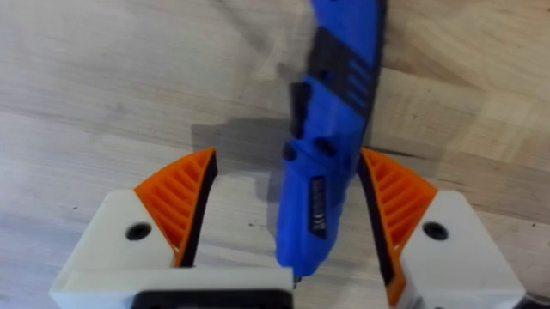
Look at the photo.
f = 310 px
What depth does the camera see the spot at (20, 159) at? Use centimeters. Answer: The camera is 24.0 centimeters from the spot at (20, 159).
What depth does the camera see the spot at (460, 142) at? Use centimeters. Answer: The camera is 23.0 centimeters from the spot at (460, 142).
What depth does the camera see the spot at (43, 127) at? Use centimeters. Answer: The camera is 23.1 centimeters from the spot at (43, 127).
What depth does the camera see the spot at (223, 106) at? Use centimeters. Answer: The camera is 22.3 centimeters from the spot at (223, 106).
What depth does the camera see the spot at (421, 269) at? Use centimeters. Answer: The camera is 9.2 centimeters from the spot at (421, 269).
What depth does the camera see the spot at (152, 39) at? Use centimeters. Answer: The camera is 20.7 centimeters from the spot at (152, 39).
